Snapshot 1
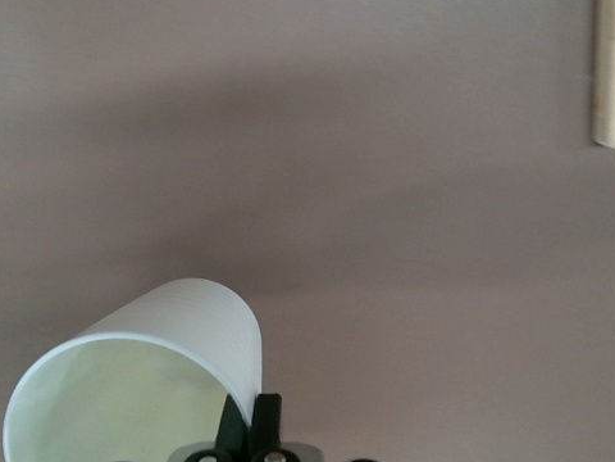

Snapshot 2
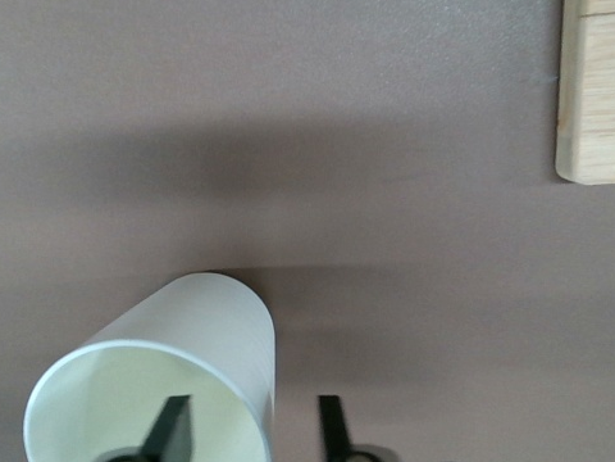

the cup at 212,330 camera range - 154 mm
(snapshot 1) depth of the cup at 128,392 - 190 mm
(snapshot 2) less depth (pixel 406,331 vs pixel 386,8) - Pixel 386,8
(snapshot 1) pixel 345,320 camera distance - 328 mm
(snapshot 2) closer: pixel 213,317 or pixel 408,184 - Pixel 213,317
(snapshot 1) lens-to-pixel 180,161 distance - 294 mm
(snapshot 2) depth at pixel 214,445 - 183 mm
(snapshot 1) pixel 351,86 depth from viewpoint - 274 mm
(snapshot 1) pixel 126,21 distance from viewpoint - 266 mm
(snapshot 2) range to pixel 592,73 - 170 mm
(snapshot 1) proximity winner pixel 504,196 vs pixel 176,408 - Pixel 176,408
